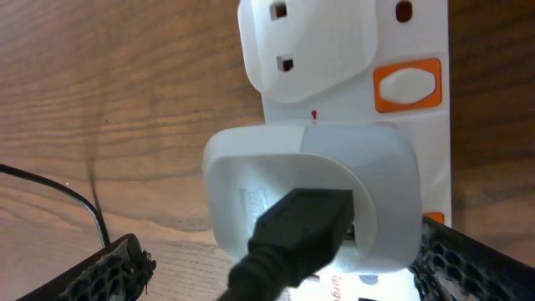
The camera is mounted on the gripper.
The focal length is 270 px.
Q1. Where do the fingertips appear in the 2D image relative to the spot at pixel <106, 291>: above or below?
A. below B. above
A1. B

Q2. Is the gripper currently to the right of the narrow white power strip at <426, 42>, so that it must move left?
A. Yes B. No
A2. B

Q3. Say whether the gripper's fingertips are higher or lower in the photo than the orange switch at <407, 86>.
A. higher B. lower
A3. B

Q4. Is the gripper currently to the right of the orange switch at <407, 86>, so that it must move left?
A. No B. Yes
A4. A

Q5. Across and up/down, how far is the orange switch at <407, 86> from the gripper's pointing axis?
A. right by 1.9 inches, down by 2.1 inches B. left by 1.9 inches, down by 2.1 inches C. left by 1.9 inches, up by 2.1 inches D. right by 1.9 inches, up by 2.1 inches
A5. D

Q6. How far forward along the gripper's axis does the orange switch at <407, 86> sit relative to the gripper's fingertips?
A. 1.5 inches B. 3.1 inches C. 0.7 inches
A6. C

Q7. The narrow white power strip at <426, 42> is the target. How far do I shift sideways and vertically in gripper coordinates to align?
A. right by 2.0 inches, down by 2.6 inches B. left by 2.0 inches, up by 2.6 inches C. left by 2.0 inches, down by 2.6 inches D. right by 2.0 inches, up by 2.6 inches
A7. D

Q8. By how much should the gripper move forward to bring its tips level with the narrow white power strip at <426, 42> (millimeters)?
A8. 21 millimeters

